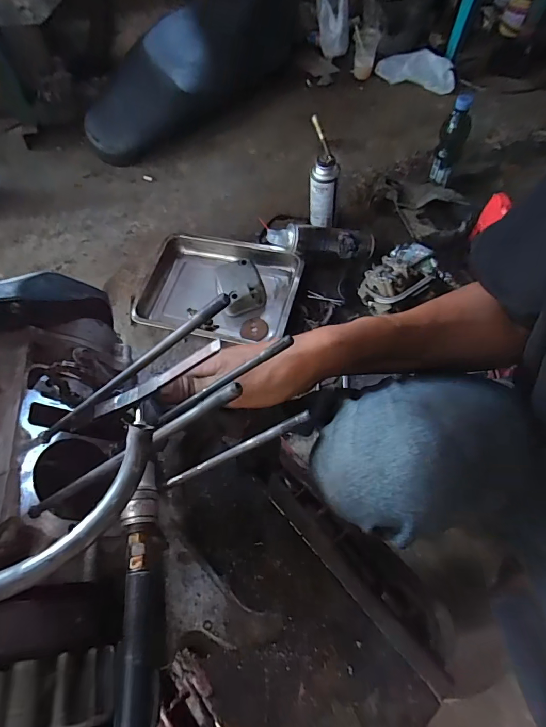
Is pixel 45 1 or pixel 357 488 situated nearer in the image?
pixel 357 488

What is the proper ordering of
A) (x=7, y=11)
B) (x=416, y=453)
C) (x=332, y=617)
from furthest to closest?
(x=7, y=11) → (x=332, y=617) → (x=416, y=453)

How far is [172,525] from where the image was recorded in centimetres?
31.6

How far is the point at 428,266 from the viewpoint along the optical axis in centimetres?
87.9

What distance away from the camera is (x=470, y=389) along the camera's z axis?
0.352 metres

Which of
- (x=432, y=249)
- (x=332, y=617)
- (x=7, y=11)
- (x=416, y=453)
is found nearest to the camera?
(x=416, y=453)

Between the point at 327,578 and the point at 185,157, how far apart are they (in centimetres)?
118.9

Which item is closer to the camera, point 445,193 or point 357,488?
point 357,488

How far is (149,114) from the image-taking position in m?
1.169

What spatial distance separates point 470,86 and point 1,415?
161.3cm

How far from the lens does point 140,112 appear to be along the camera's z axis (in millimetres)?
1169

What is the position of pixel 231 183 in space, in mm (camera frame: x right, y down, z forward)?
(-114, -503, 1123)

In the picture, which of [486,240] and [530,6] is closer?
[486,240]

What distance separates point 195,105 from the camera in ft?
3.878

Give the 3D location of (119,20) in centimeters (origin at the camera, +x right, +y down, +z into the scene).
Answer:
(-51.4, -114.8, 134.9)

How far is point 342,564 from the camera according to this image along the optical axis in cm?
40.8

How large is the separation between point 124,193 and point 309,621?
1146mm

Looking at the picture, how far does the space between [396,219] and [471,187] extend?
8.95 inches

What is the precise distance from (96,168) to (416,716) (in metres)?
1.369

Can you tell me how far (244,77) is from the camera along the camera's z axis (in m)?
1.228

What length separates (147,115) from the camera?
3.842 ft

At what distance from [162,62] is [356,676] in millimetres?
1402

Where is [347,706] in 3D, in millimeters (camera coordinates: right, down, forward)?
(64, 294, 345)
